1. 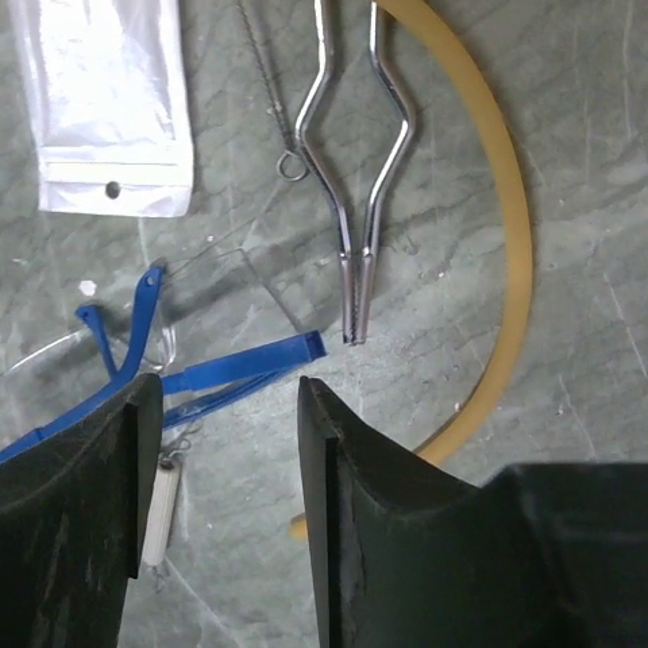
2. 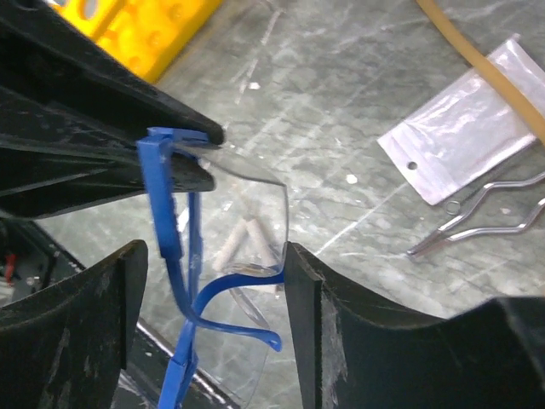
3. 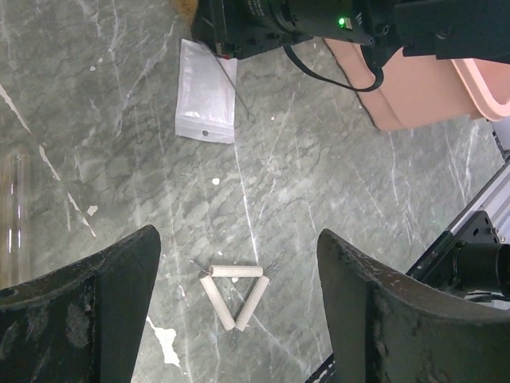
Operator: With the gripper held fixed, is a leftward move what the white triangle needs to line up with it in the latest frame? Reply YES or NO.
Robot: NO
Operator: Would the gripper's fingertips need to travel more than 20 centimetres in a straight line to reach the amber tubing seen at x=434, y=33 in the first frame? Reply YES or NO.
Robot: NO
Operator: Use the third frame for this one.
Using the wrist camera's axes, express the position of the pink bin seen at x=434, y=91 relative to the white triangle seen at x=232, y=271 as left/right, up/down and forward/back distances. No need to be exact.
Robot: 20 centimetres to the right, then 17 centimetres up, then 2 centimetres forward
